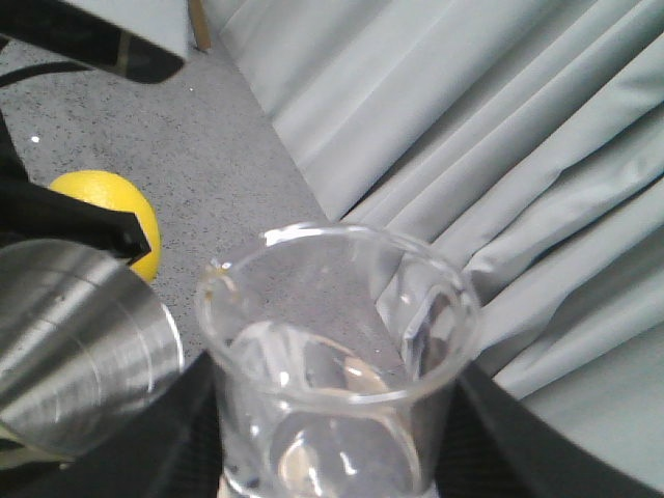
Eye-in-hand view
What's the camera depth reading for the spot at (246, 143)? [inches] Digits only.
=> 25.3
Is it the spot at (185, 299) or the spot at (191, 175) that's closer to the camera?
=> spot at (185, 299)
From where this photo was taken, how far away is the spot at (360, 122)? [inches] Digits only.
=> 25.6
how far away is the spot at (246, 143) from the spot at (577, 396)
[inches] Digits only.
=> 18.5
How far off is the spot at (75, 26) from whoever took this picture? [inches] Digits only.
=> 4.9
